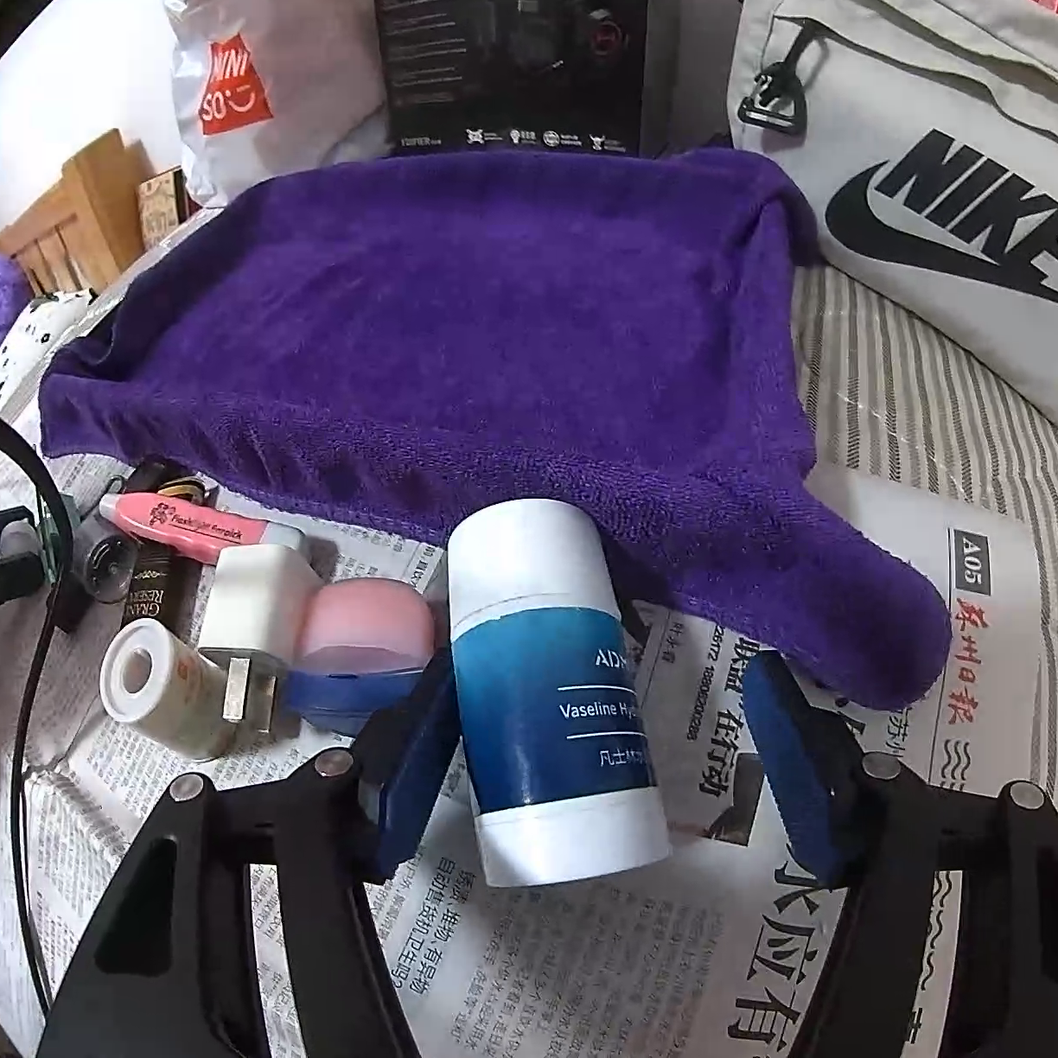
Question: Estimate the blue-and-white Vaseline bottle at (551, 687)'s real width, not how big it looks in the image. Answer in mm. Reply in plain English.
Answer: The breadth of the blue-and-white Vaseline bottle at (551, 687) is about 33mm.

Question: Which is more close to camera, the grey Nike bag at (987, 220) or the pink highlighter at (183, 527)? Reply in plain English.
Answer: For the grey Nike bag at (987, 220) versus the pink highlighter at (183, 527), closer to the camera is the pink highlighter.

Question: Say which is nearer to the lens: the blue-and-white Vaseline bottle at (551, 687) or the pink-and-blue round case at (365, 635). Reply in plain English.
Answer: Comparing the blue-and-white Vaseline bottle at (551, 687) and the pink-and-blue round case at (365, 635), the smaller distance from the camera belongs to the blue-and-white Vaseline bottle.

